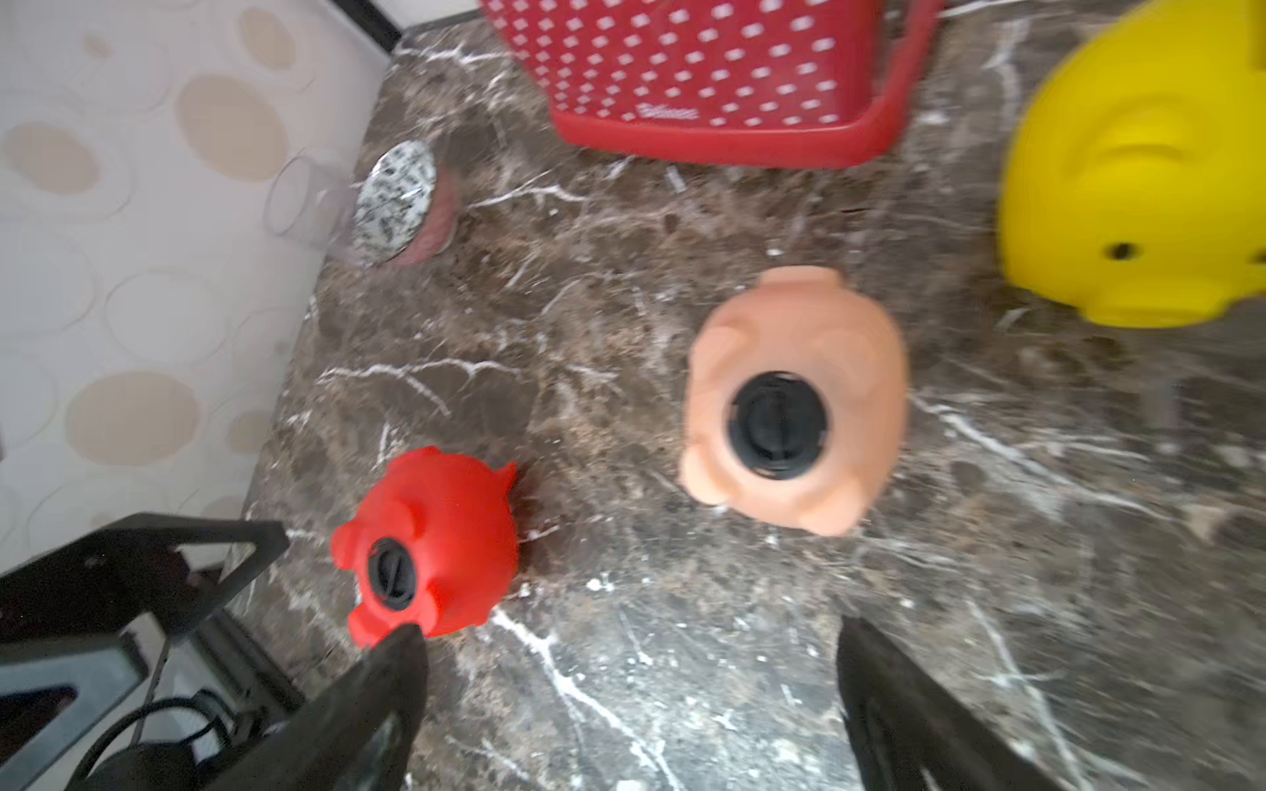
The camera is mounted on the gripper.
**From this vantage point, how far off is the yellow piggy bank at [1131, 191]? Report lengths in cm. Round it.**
16 centimetres

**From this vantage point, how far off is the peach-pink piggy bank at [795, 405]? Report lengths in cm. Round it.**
19 centimetres

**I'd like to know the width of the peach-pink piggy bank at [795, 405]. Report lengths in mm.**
94 millimetres

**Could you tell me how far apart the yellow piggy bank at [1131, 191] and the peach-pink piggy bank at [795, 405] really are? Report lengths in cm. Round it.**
13 centimetres

